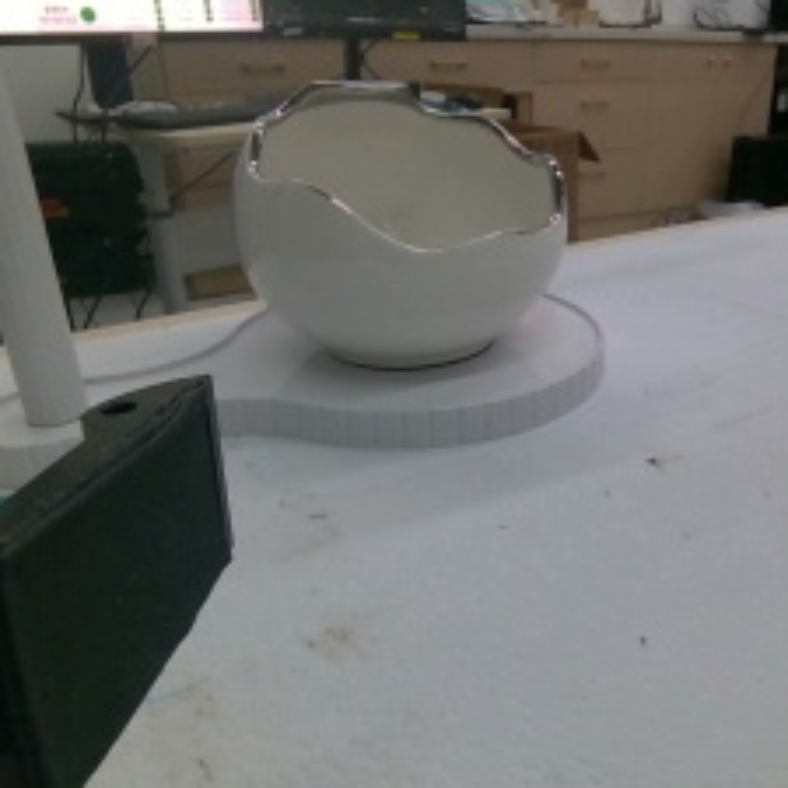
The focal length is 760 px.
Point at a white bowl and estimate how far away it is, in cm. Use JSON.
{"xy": [401, 211], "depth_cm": 35.7}
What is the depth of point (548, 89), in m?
2.733
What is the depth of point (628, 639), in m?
0.188
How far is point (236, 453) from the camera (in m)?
0.271
